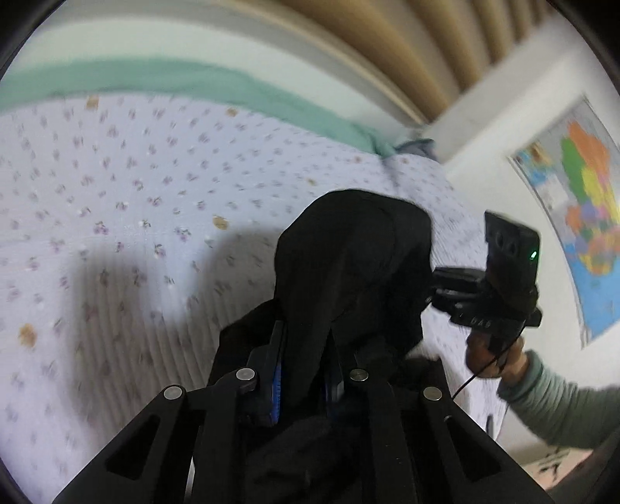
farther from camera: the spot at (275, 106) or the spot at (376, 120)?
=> the spot at (376, 120)
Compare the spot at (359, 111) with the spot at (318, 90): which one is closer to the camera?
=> the spot at (318, 90)
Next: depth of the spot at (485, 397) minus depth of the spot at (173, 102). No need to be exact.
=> around 8 inches
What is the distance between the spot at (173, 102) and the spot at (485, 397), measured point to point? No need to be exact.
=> around 42 inches
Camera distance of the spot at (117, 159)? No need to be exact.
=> around 8 inches
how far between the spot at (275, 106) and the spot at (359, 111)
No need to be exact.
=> around 12 inches
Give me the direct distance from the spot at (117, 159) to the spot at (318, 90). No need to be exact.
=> around 20 inches
